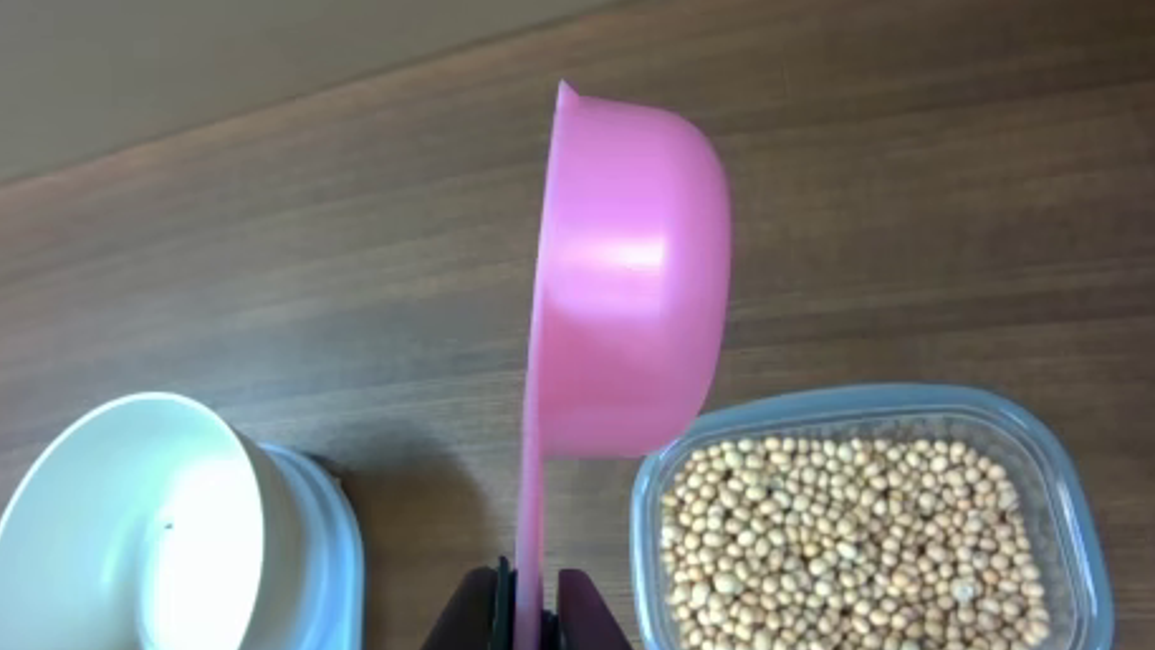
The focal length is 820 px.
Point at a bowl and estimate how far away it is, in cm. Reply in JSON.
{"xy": [873, 410], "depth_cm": 31.4}
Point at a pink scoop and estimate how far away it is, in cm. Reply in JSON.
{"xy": [630, 284], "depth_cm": 9.8}
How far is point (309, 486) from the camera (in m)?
0.43
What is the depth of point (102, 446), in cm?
42.4
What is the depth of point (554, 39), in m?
0.53
